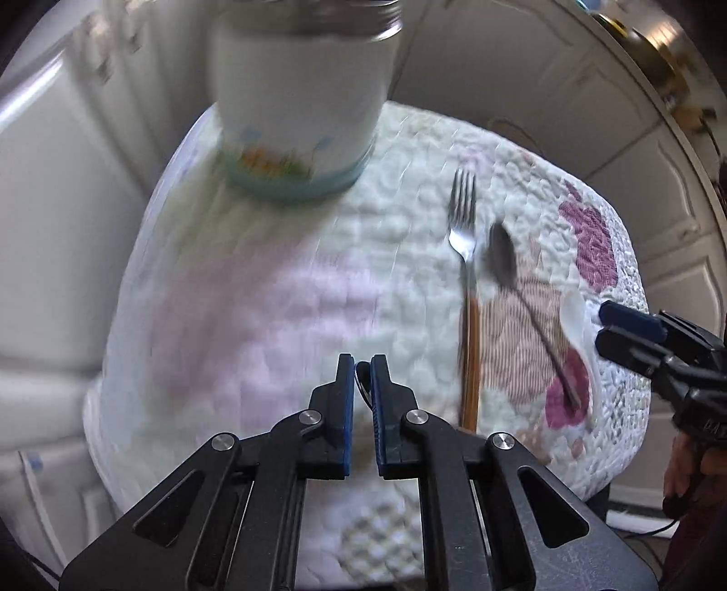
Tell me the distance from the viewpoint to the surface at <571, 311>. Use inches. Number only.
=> 7.7
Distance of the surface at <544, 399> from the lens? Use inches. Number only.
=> 6.9
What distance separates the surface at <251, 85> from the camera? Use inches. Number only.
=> 3.4
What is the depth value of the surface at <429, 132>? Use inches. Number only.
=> 8.3
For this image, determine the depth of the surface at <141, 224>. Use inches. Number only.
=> 5.8
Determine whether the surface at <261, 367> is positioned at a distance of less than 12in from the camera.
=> Yes.
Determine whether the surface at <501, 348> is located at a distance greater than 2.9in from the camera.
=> Yes.
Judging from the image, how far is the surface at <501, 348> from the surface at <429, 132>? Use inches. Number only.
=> 7.4
